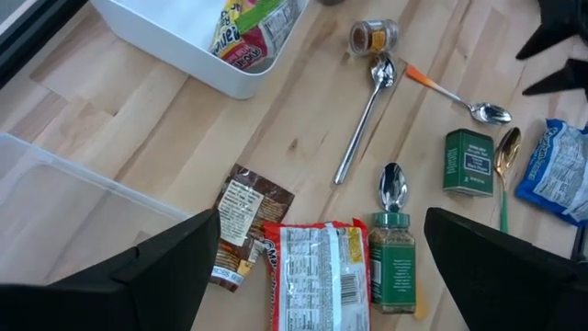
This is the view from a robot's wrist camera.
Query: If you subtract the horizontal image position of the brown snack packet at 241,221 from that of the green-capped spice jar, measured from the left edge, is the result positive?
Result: yes
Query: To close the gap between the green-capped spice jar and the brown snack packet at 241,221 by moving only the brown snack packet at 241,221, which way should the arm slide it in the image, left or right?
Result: right
